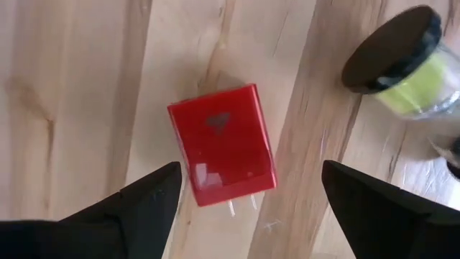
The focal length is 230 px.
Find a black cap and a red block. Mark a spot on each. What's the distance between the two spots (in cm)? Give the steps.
Black cap: pixel (399, 45), depth ≈ 10.2 cm
Red block: pixel (218, 119), depth ≈ 10.8 cm
Gap in the image plane ≈ 8.7 cm
Depth gap = 10.8 - 10.2 = 0.6 cm
Straight-line distance = √(gap in the image plane² + depth gap²) = √(8.7² + 0.6²) = 8.7 cm
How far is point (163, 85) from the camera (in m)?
0.132
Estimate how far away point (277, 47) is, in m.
0.131
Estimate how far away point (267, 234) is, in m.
0.154
